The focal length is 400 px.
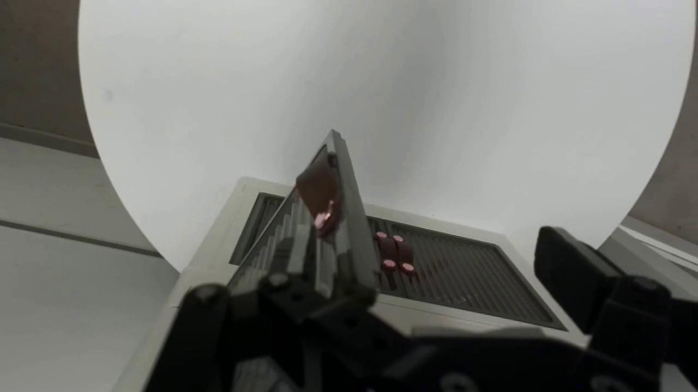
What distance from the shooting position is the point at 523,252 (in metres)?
0.71

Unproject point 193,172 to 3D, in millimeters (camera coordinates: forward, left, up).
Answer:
(647, 253, 39)

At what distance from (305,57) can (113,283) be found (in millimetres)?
597

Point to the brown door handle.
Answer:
[318,188]

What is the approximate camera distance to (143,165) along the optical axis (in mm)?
641

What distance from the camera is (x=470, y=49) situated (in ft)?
1.92

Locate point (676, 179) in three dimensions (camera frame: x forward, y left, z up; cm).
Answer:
(153.5, -124.9, 6.8)

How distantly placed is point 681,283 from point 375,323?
3.450 ft

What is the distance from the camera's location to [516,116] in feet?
2.04

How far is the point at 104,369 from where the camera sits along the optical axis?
631 millimetres

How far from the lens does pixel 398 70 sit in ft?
1.94

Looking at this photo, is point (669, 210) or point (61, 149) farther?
point (669, 210)

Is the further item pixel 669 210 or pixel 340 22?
pixel 669 210

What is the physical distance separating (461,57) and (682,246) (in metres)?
1.30

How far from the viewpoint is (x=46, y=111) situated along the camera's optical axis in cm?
130.0

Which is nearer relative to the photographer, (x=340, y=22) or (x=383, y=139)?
(x=340, y=22)

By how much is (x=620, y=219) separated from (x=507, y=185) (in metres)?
0.21

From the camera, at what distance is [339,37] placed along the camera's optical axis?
575 millimetres
